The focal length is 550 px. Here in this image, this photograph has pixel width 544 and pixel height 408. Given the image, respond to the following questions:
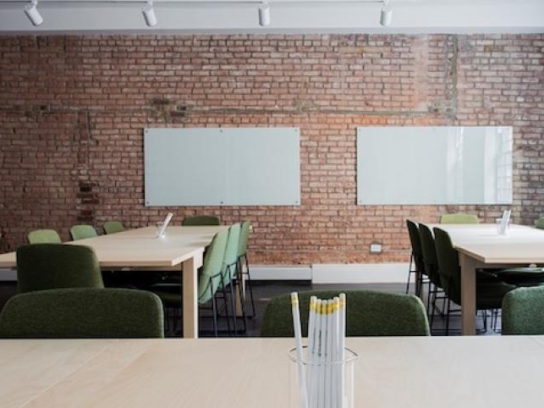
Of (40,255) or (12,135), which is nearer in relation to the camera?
(40,255)

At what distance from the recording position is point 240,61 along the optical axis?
7298 millimetres

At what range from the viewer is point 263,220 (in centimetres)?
735

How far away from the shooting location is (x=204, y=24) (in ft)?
23.3

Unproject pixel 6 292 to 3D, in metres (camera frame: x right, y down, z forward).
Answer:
(-3.23, 1.08, 7.07)

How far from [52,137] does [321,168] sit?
3585mm

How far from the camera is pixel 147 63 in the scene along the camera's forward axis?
7415 mm

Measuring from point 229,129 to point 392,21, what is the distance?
99.1 inches

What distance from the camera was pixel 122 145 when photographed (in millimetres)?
7467

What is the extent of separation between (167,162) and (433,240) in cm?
422

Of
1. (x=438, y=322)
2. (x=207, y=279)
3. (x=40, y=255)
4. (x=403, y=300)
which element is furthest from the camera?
(x=438, y=322)

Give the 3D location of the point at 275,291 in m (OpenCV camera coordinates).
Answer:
(0.05, 1.06, 6.67)

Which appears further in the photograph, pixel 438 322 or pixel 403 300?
pixel 438 322

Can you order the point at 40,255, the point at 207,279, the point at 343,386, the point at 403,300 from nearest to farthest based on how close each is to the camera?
the point at 343,386
the point at 403,300
the point at 40,255
the point at 207,279

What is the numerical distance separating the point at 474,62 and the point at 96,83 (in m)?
4.99

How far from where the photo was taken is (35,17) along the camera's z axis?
6.50 m

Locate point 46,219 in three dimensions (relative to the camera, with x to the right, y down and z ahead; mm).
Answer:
(-2990, 209, 7648)

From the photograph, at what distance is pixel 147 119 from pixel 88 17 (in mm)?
1456

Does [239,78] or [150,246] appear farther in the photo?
[239,78]

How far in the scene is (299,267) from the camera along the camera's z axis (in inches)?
288

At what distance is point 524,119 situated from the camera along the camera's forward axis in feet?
23.1

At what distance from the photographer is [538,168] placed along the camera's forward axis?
7.06 m

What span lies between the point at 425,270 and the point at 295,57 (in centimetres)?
377
